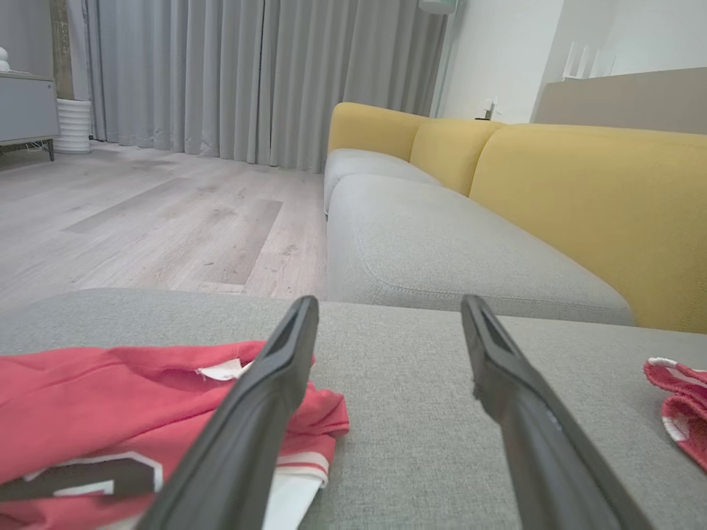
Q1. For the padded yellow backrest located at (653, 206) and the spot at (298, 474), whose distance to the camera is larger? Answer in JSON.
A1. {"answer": "padded yellow backrest located at (653, 206)"}

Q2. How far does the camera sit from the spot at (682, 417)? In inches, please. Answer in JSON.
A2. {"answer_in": 9.9}

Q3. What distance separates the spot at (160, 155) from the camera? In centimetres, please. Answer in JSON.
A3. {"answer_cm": 317.7}

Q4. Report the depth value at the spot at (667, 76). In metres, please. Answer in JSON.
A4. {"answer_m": 1.004}

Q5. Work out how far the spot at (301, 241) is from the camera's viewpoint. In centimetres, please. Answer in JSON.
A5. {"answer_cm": 169.5}

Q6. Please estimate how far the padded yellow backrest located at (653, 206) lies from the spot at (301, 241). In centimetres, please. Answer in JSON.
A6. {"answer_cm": 132.6}

